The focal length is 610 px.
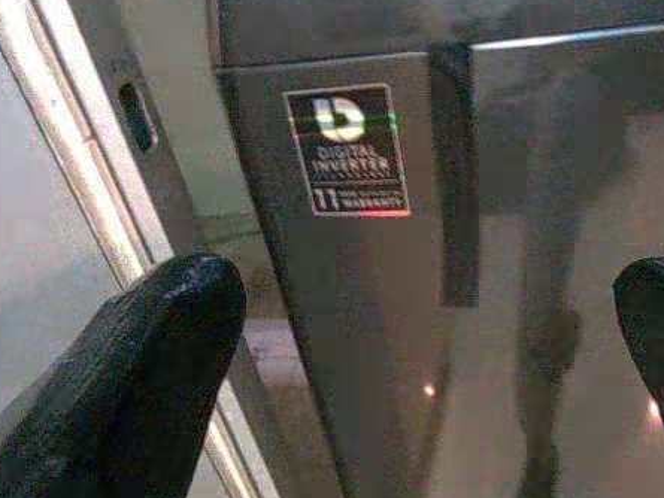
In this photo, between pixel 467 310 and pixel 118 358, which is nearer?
pixel 118 358

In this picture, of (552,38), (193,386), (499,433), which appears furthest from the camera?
(499,433)

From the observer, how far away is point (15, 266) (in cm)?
23.6

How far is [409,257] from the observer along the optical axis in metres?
0.286

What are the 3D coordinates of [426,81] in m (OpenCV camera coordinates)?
(0.037, -0.066, 0.234)

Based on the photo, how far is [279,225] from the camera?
0.298 metres

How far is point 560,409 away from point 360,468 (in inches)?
5.79

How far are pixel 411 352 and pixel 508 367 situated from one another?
0.051 m

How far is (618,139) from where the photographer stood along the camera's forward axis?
0.744 ft

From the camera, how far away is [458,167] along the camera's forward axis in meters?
0.252

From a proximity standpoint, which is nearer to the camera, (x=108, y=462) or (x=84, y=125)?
(x=108, y=462)

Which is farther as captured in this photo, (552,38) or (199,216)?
(199,216)

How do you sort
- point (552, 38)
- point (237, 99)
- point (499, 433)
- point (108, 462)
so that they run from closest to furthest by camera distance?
point (108, 462) < point (552, 38) < point (237, 99) < point (499, 433)

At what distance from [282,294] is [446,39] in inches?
6.33

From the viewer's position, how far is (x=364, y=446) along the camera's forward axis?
1.287 feet

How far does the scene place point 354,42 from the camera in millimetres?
235

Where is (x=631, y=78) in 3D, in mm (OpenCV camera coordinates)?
(110, -63, 213)

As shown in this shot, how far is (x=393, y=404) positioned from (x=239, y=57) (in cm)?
21.3

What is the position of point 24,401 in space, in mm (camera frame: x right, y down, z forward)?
(-32, 16, 67)

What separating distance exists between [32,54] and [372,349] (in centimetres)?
20.9

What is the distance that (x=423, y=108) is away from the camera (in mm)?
241

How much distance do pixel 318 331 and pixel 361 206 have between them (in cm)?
9.0

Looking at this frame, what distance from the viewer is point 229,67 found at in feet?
0.849
